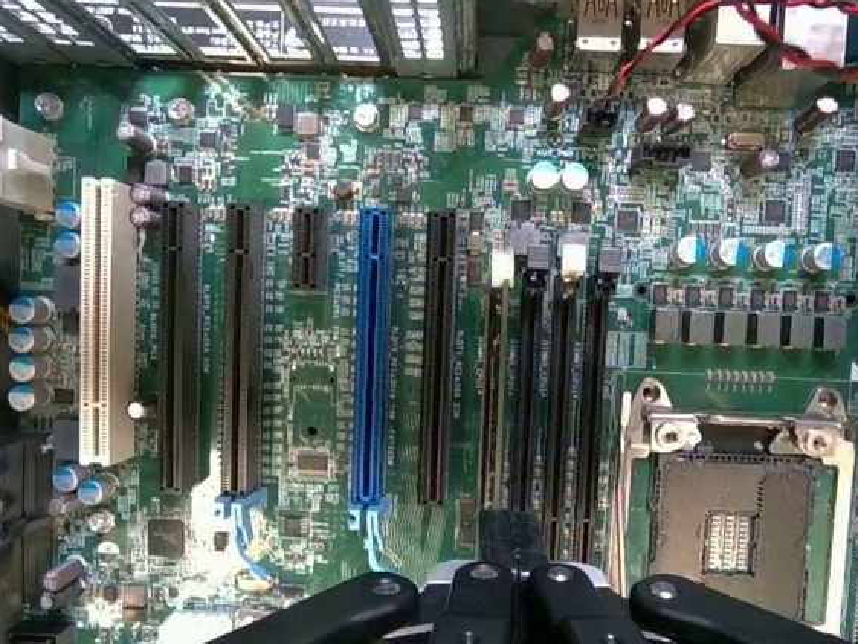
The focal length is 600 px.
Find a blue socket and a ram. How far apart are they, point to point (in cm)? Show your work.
Blue socket: pixel (373, 353), depth ≈ 18.5 cm
Ram: pixel (496, 414), depth ≈ 18.7 cm
Gap across the image ≈ 4.3 cm
Depth gap = 18.7 - 18.5 = 0.2 cm
Straight-line distance = √(gap across the image² + depth gap²) = √(4.3² + 0.2²) = 4.3 cm
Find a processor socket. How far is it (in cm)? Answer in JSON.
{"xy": [736, 505], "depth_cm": 19.0}
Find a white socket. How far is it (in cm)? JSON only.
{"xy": [107, 322], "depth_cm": 17.5}
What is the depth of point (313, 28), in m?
0.16
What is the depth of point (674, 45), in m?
0.17
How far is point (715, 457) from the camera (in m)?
0.19
